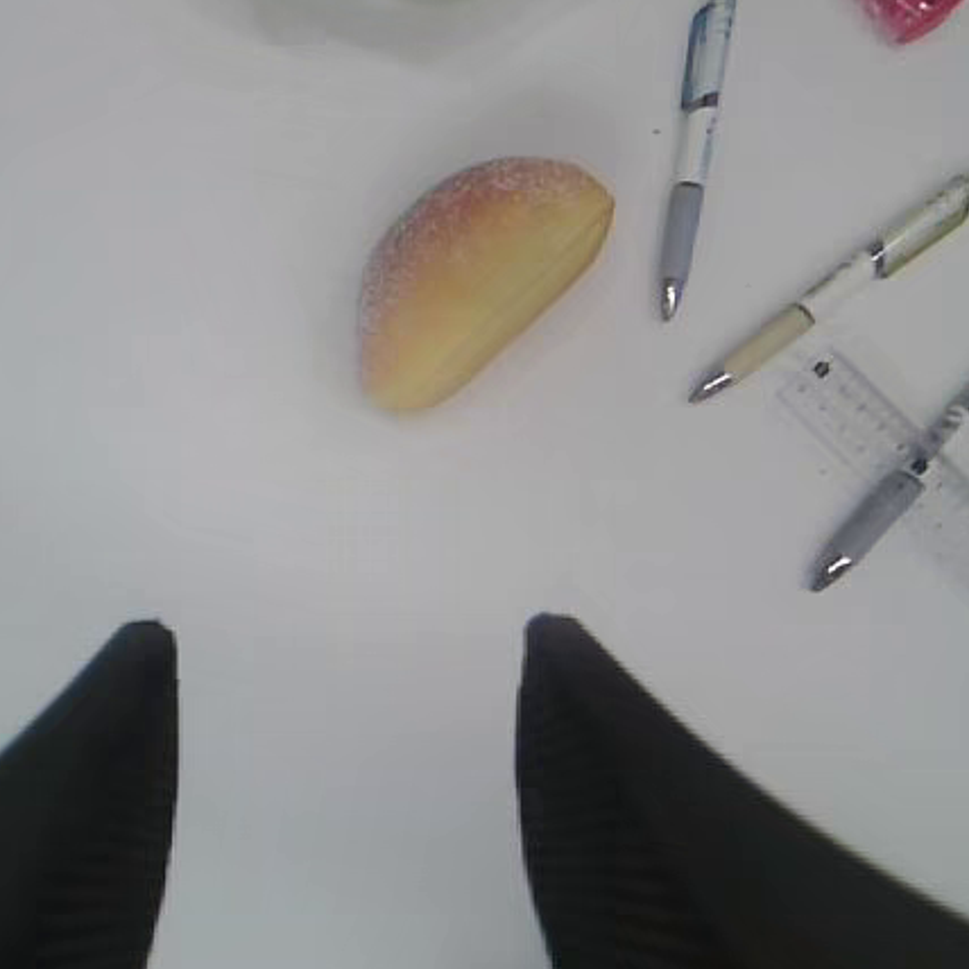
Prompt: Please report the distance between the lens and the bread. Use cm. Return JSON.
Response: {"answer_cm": 39.2}

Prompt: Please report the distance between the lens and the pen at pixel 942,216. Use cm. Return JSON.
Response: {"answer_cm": 43.1}

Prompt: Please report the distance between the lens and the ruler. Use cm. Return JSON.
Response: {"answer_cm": 41.3}

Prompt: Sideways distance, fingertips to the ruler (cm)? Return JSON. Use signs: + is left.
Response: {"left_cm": -22.7}

